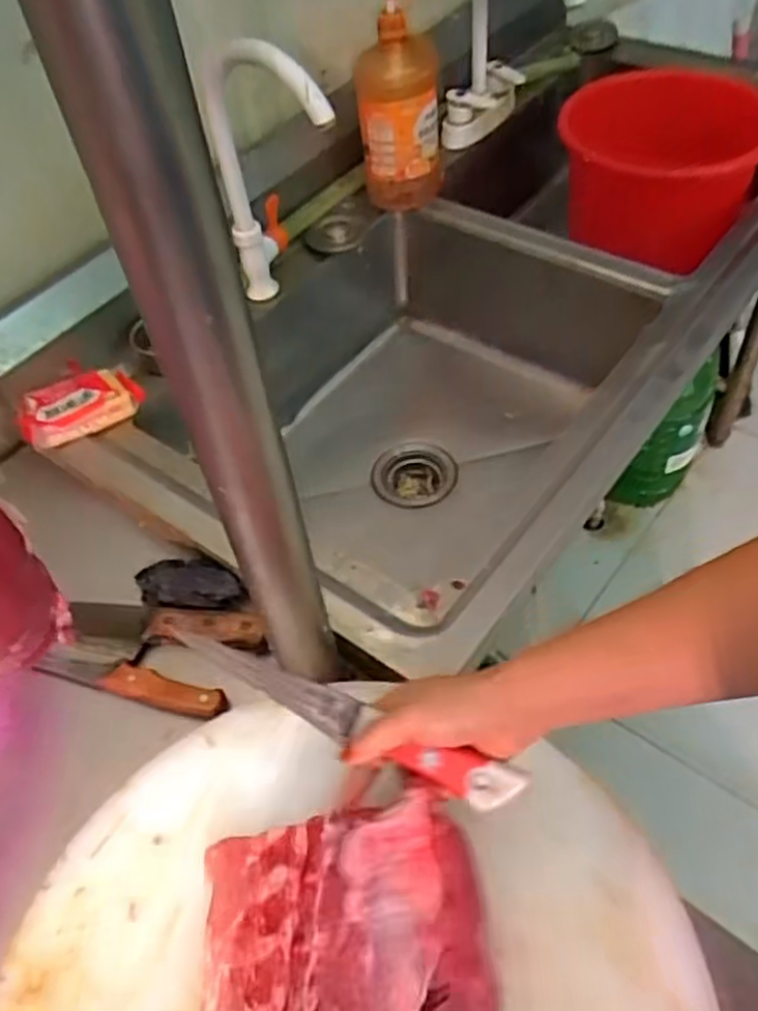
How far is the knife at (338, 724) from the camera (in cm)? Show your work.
Opposite edges: (177, 636), (522, 790)
True size across the view ≈ 26.2 cm
Apparent size = √((522 - 177)² + (790 - 636)²) = 378 px
Focal length ≈ 800 px
Distance = focal length · true size / apparent size = 800 · 26.2 / 378 = 55.4 cm
